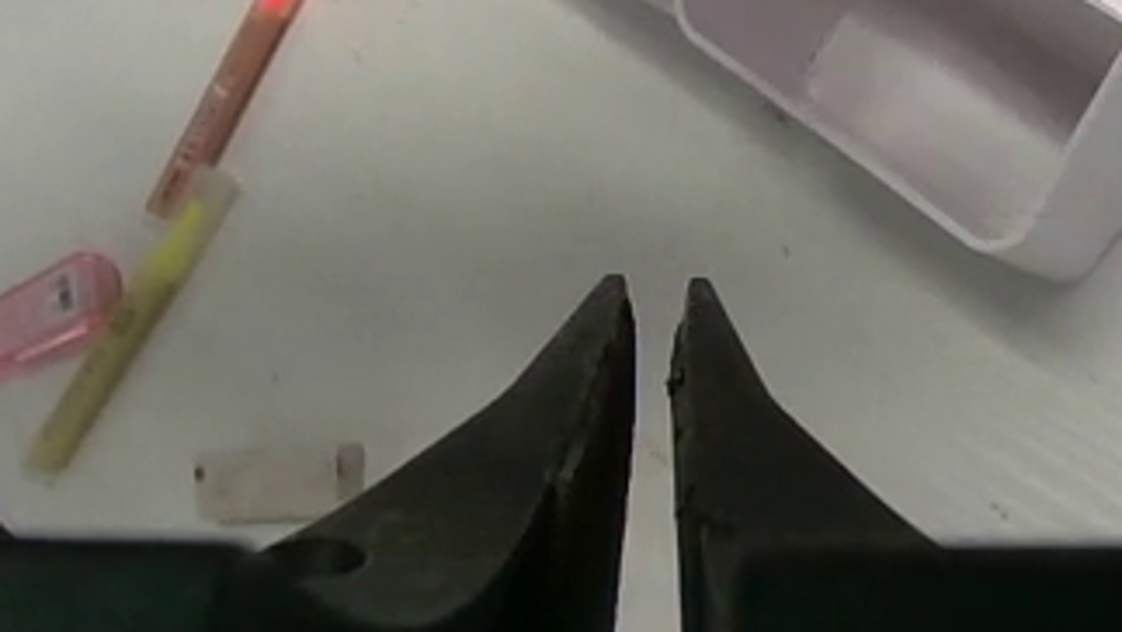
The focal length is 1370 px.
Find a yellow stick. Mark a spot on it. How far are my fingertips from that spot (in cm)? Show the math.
Where the fingertips would meet: pixel (655, 307), depth: about 14.9 cm
Yellow stick: pixel (168, 265), depth: about 43.8 cm
Ahead = object depth - fingertip depth = 43.8 - 14.9 = 28.9 cm
Right of the fingertips: about -17.0 cm
Down from the fingertips: about 1.9 cm
Total distance = sqrt(ahead^2 + right^2 + down^2) = sqrt(28.9^2 + (-17.0)^2 + 1.9^2) = 33.6 cm
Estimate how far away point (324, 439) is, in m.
0.404
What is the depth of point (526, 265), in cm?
38.6
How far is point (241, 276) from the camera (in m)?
0.431
